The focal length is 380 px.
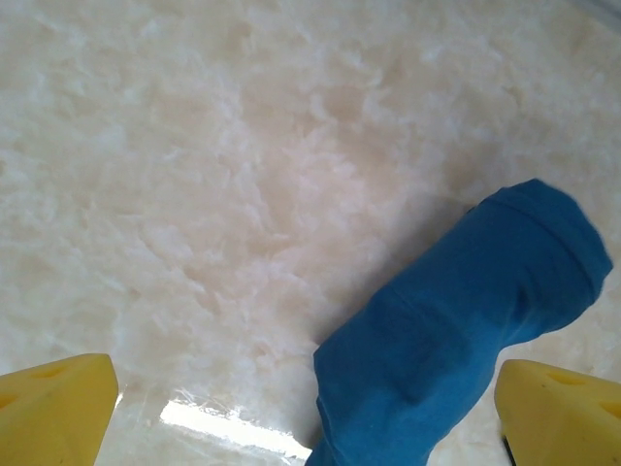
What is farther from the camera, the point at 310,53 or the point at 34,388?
the point at 310,53

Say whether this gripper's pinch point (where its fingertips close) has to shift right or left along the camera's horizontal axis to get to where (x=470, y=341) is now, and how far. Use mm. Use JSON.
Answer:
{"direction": "right", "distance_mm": 115}

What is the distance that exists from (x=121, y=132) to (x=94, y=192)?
55 millimetres

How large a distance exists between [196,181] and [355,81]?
0.563 ft

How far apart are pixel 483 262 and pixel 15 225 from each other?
37.1 centimetres

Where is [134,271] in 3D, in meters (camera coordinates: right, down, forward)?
(-0.146, 0.030, 0.327)

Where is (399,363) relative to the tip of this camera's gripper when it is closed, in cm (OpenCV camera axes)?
(7.0, 6.1, 19.0)

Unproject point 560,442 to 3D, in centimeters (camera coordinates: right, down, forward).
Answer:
(5.0, 4.0, 7.3)

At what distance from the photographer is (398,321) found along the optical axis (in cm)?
30.5

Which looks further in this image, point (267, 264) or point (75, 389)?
point (267, 264)

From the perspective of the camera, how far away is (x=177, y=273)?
333 mm

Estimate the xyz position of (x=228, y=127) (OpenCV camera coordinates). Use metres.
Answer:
(-0.066, -0.095, 0.334)

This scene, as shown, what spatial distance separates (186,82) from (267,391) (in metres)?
0.29

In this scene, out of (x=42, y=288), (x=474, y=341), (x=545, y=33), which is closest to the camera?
(x=474, y=341)

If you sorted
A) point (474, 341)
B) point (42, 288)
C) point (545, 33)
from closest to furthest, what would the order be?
point (474, 341), point (42, 288), point (545, 33)

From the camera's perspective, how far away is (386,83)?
1.172ft

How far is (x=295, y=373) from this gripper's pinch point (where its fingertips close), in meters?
0.28

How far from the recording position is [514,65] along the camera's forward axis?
14.96 inches

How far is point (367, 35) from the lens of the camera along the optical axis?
35.1cm

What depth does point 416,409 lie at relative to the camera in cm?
26.8

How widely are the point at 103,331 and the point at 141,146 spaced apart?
6.36 inches

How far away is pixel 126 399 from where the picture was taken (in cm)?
33.1

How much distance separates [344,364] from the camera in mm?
309

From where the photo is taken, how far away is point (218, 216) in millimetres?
337

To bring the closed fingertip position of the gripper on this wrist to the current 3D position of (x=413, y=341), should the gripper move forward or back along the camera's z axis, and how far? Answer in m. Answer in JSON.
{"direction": "forward", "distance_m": 0.193}

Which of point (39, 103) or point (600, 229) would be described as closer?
point (39, 103)

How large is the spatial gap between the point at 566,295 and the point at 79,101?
40.5 centimetres
